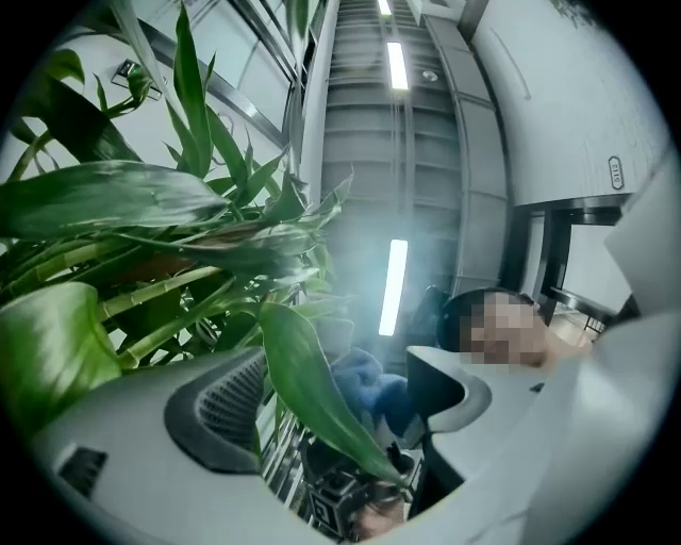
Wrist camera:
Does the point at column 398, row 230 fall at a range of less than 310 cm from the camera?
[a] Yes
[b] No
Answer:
[a]
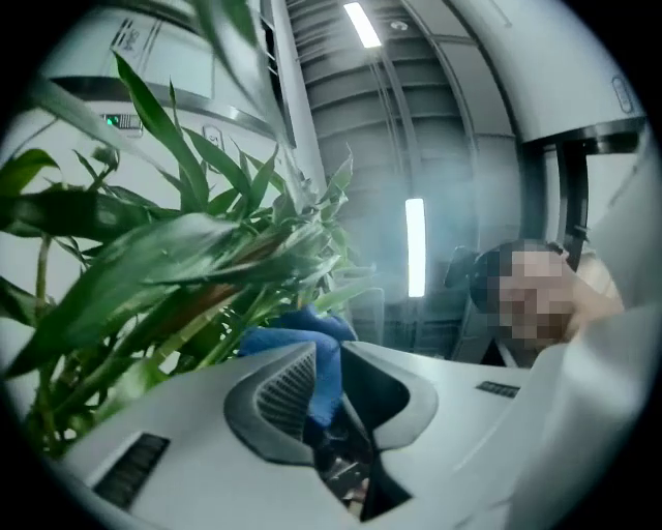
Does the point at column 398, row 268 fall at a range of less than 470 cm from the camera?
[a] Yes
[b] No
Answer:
[a]
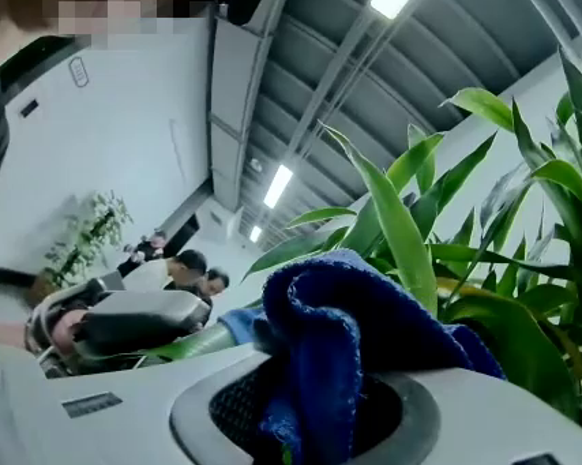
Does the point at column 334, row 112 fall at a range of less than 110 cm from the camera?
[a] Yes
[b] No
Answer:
[b]
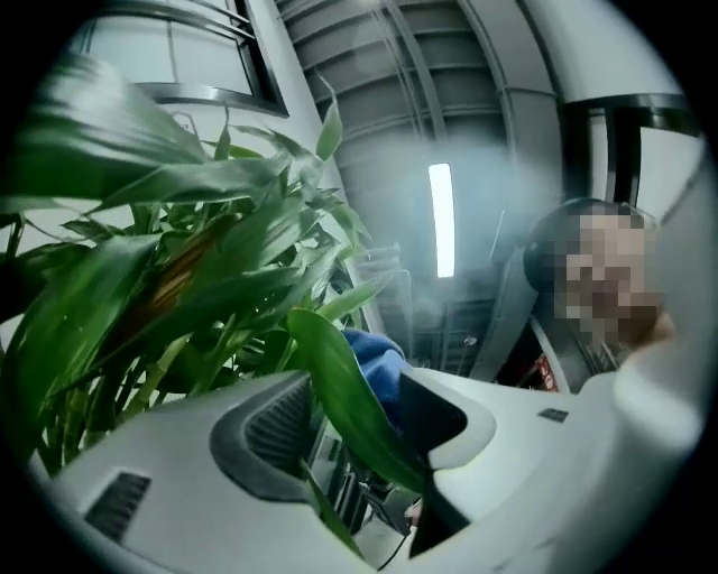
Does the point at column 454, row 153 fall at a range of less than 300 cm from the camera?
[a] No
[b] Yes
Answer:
[b]
